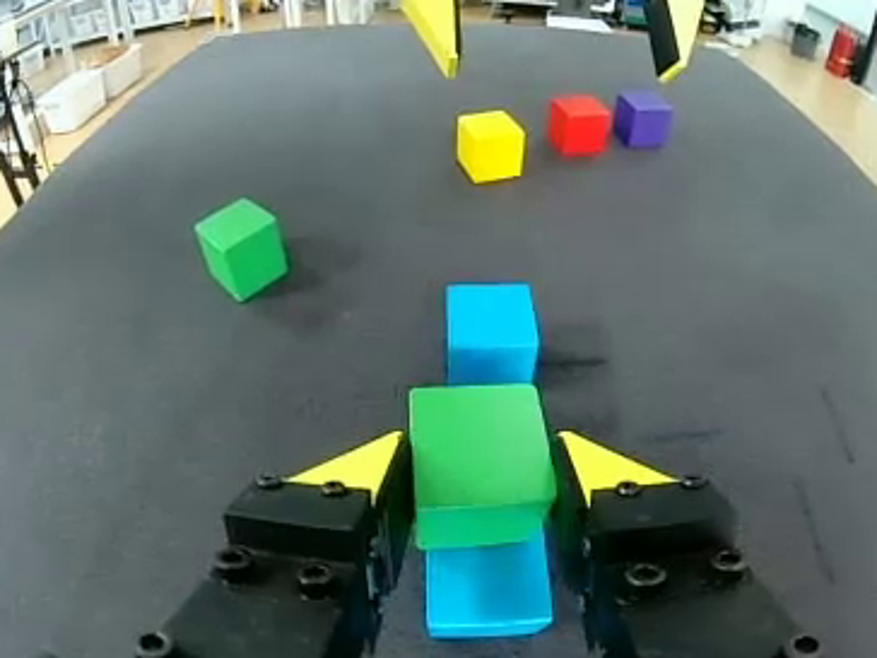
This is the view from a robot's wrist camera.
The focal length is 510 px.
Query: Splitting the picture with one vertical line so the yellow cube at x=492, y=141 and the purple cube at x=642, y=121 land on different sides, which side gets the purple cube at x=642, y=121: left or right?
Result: right
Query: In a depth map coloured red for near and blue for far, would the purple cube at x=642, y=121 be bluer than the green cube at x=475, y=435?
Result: yes
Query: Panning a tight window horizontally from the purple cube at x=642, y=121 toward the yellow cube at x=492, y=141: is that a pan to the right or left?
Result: left
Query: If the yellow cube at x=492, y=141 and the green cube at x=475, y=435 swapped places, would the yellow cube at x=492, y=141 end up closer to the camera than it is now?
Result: yes
